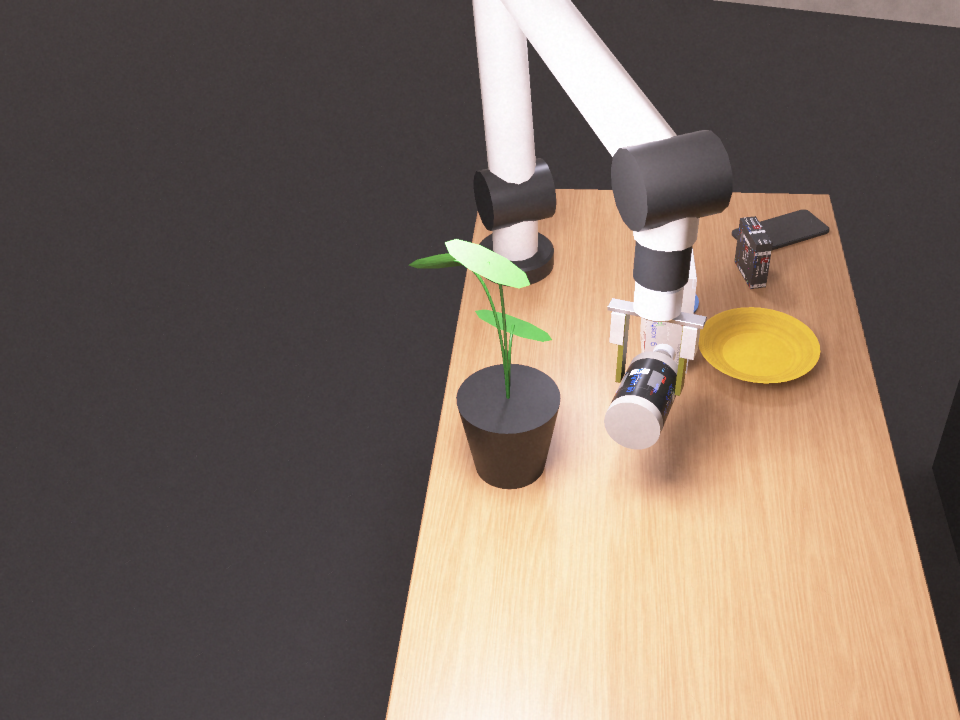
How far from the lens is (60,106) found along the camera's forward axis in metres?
3.828

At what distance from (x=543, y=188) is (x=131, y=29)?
10.038ft

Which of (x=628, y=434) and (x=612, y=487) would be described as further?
(x=612, y=487)

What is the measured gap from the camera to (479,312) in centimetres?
144.0

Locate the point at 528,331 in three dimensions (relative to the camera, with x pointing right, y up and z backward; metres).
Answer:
(0.061, 0.036, -1.428)

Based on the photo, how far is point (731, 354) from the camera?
5.506 ft

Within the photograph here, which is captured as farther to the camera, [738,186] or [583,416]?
[738,186]

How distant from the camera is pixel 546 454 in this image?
1.484 meters

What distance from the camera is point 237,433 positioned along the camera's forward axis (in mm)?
2575

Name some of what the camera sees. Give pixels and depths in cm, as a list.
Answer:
- phone (791,228): 191.5 cm
- bottle (643,399): 136.7 cm

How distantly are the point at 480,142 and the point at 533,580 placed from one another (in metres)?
2.362

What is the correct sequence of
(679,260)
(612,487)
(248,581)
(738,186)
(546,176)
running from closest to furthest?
(679,260) < (612,487) < (546,176) < (248,581) < (738,186)

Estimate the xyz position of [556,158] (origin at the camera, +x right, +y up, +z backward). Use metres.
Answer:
(0.231, 0.609, -3.451)

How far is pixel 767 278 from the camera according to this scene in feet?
5.986

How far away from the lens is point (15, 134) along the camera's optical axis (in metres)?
3.690

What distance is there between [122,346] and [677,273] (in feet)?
6.179

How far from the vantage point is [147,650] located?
2133 mm

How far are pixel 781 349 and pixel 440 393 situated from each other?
3.654 ft
